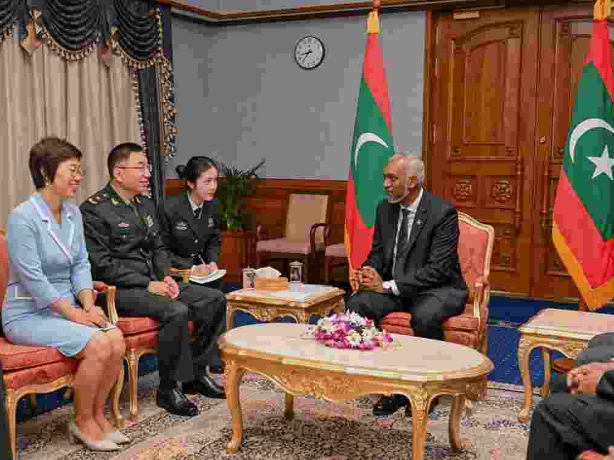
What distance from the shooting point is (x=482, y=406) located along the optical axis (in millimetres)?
3861

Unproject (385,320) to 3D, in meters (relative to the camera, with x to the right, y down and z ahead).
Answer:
(0.42, 0.48, 3.99)

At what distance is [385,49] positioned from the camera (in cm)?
726

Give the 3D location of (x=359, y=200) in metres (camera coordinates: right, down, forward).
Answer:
(0.41, -0.23, 5.82)

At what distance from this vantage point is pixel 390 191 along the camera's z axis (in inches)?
162

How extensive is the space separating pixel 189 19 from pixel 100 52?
5.15 feet

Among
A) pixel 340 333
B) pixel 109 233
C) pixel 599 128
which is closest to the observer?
pixel 340 333

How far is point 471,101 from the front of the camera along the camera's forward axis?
6.98m

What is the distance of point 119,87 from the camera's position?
6708mm

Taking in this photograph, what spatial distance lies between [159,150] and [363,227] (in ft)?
7.67

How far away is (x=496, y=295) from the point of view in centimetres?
697

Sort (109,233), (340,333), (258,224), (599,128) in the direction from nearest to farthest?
(340,333)
(109,233)
(599,128)
(258,224)

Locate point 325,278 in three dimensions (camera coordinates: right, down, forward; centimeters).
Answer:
(17, 44, 679)

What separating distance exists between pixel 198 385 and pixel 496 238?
3.81 metres

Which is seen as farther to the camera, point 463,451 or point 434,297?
point 434,297

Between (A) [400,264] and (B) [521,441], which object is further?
(A) [400,264]

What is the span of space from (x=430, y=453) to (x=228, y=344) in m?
0.99

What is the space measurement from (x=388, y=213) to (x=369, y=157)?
157 centimetres

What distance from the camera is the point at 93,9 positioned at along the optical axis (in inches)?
245

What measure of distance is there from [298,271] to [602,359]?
2.44m

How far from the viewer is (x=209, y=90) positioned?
8.23 meters

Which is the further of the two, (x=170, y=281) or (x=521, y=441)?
(x=170, y=281)

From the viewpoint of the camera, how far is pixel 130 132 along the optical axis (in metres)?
6.86
